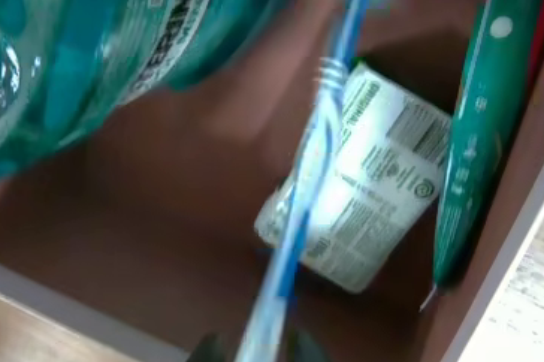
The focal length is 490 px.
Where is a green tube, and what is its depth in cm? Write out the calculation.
Location: (490, 108)
Opposite edges: (461, 90), (522, 106)
Size in the image = sqrt((522 - 461)^2 + (106 - 90)^2) = 63 px
Actual size: about 1.8 cm
Depth = focal length * actual size / size in the image = 490 * 1.8 / 63 = 14.0 cm
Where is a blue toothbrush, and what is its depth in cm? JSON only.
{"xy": [320, 123], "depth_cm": 18.5}
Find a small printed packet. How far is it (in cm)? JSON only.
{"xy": [368, 190], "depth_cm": 18.8}
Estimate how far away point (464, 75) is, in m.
0.15
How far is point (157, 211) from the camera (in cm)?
26.3
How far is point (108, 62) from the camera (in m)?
0.10
